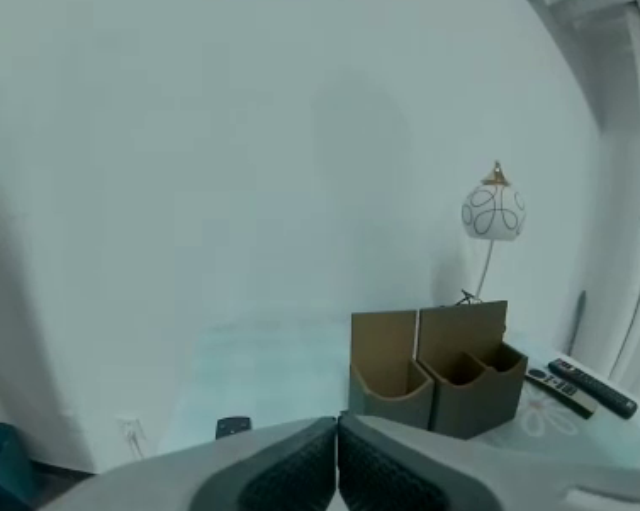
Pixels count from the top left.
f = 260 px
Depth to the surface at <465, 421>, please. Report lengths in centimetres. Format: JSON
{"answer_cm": 24.5}
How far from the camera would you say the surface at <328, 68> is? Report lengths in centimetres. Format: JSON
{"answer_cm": 57.1}
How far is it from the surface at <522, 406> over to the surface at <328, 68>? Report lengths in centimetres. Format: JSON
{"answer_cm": 80.4}
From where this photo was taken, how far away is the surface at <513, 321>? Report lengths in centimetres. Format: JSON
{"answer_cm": 78.5}
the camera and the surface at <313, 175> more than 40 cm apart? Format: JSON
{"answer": true}
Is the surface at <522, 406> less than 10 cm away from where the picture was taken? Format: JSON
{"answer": false}
